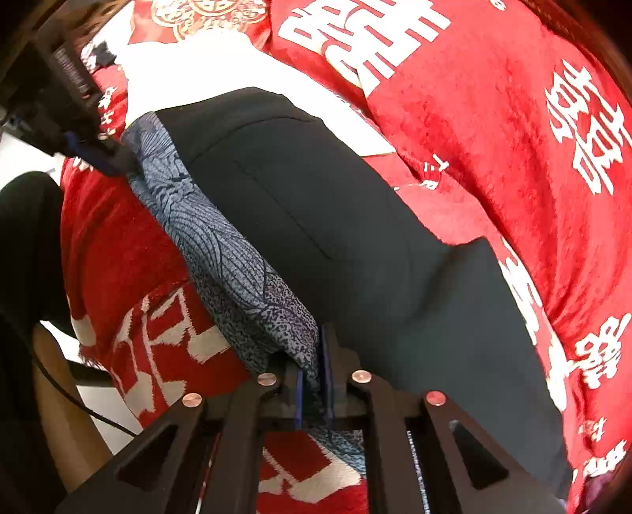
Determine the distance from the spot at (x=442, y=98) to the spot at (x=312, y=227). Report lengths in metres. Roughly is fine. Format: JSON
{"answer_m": 0.40}
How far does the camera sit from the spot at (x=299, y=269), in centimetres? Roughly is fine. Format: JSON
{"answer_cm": 13}
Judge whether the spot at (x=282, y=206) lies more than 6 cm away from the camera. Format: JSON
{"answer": true}
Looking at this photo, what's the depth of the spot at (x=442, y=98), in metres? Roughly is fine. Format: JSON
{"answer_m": 0.30}
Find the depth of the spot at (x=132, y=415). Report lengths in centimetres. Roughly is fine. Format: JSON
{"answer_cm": 13}
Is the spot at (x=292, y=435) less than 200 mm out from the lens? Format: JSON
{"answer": true}
